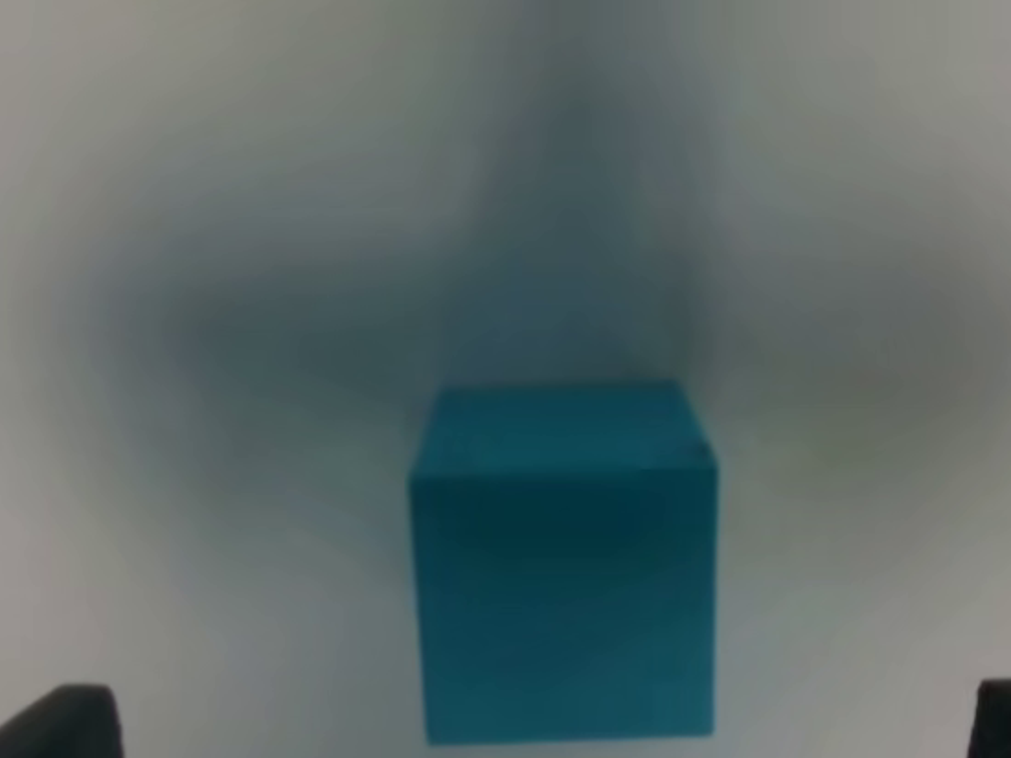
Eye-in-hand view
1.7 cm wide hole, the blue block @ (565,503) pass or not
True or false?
False
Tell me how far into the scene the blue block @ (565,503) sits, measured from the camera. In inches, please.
About 5.7 in
